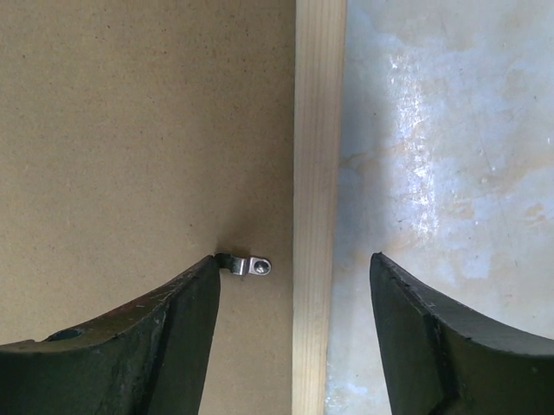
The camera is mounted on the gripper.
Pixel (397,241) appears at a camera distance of 6.0 inches.
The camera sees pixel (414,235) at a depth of 6.0 inches.
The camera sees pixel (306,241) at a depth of 6.0 inches.
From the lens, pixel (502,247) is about 5.9 inches away.
